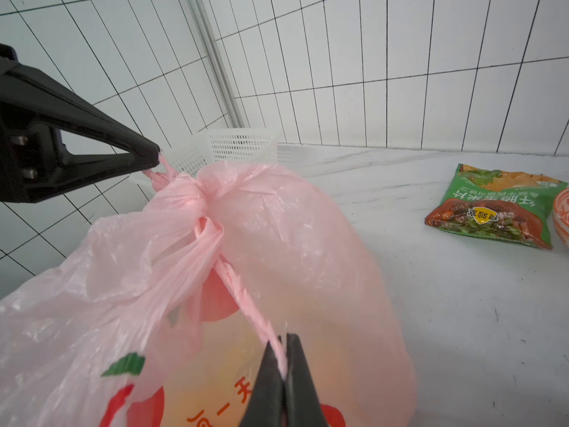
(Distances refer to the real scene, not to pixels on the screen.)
The vector from the spot at pixel x=501, y=212 to the spot at pixel x=205, y=223 has a length of 37.9cm.
The depth of the spot at pixel x=480, y=118 is 46.6cm.
The actual distance between the spot at pixel x=480, y=118 and the spot at pixel x=51, y=221 is close to 93.2cm.
